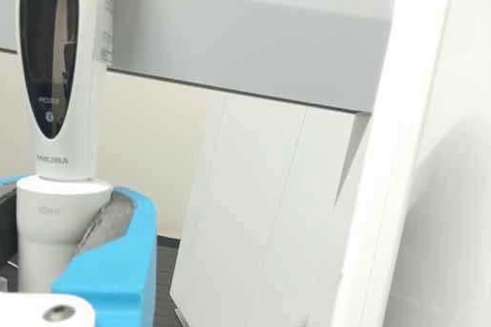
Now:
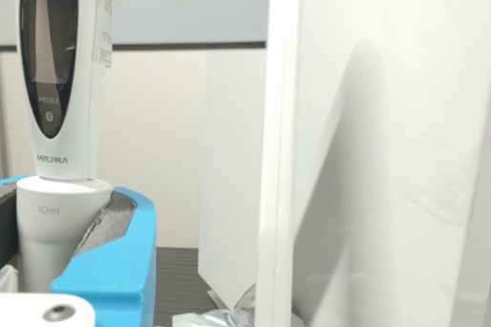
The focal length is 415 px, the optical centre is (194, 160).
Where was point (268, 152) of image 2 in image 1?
[353, 275]
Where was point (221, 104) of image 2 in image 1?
[235, 114]
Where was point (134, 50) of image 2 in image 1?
[169, 81]
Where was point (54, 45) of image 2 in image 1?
moved
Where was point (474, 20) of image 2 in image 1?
out of view
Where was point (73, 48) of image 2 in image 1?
moved
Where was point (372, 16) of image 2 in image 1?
out of view
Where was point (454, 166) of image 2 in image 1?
out of view
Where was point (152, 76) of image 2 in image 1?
hidden
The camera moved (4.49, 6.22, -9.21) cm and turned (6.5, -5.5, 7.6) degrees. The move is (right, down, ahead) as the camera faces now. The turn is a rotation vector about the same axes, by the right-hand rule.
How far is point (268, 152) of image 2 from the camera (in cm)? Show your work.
Same point in image 1: (353, 275)
Lens distortion: small
With the camera's turn undone = (353, 275) rotated by (-6.5, 5.5, -7.6) degrees = (426, 307)
Parallax in x = 426 - 268 = 158 px
Pixels from centre = 426 - 194 = 232 px
Depth = (focal length * move right - pixels from centre * move ahead) / parallax = (415 * 4.49 - 232 * (-9.21)) / 158 = (1863.35 - (-2136.72)) / 158 = 4000.07 / 158 = 25.3 cm
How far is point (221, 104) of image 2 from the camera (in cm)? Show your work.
Same point in image 1: (235, 114)
Lens distortion: small
With the camera's turn undone = (235, 114) rotated by (-6.5, 5.5, -7.6) degrees = (272, 153)
Parallax in x = 272 - 221 = 51 px
Pixels from centre = 272 - 194 = 78 px
Depth = (focal length * move right - pixels from centre * move ahead) / parallax = (415 * 4.49 - 78 * (-9.21)) / 51 = (1863.35 - (-718.38)) / 51 = 2581.73 / 51 = 50.6 cm
